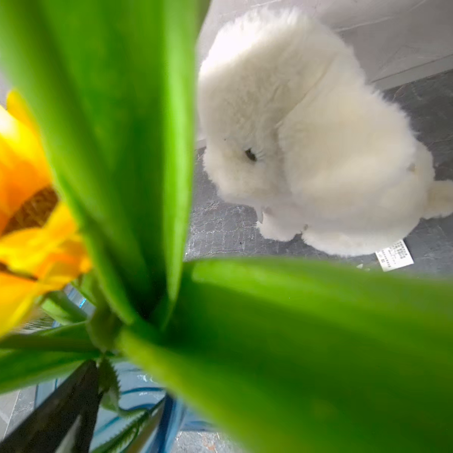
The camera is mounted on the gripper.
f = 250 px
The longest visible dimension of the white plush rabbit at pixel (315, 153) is 218 mm.
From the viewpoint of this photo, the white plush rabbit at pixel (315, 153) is 132 mm away.
